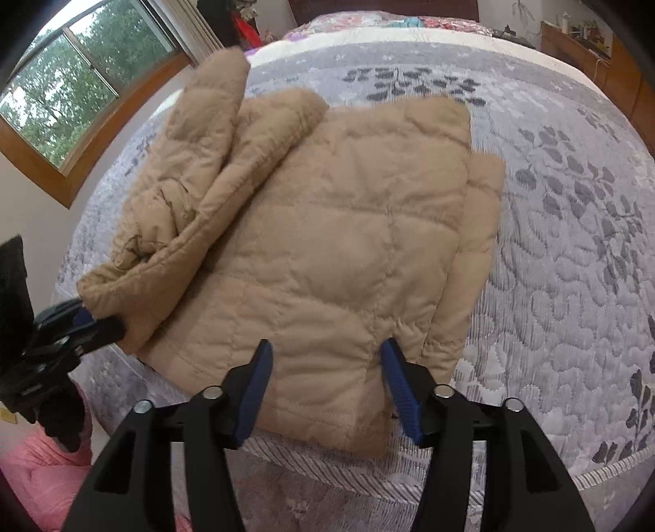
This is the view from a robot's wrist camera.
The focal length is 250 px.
* **distance from camera to the surface at <437, 407>:** 6.8cm
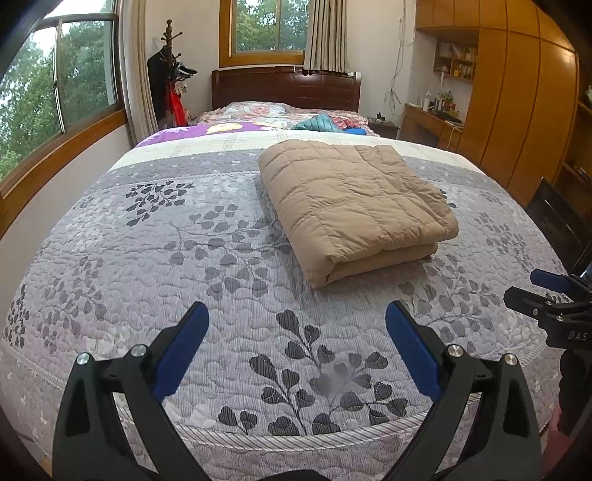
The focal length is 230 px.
* **distance from camera to the surface at <324, 128>:** 142.4cm
